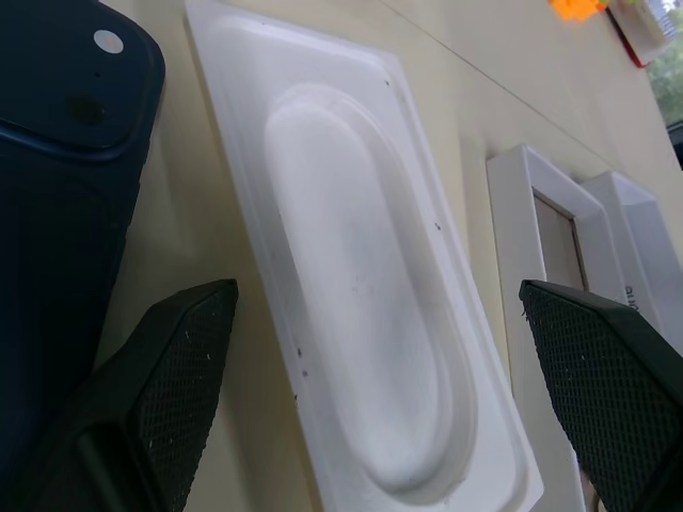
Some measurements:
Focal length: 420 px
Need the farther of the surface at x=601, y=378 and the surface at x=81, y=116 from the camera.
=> The surface at x=81, y=116
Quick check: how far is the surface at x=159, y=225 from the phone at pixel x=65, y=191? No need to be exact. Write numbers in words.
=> Twenty-one millimetres
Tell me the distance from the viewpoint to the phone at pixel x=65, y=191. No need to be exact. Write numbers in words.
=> Eighty-nine millimetres
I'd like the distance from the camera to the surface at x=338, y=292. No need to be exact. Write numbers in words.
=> One hundred twenty-eight millimetres
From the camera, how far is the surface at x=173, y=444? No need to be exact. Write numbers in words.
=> Sixty-six millimetres
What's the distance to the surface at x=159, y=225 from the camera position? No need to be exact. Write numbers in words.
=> One hundred two millimetres
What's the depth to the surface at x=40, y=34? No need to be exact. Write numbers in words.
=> Ninety-four millimetres
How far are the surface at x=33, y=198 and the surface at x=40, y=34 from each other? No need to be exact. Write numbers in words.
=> Forty millimetres
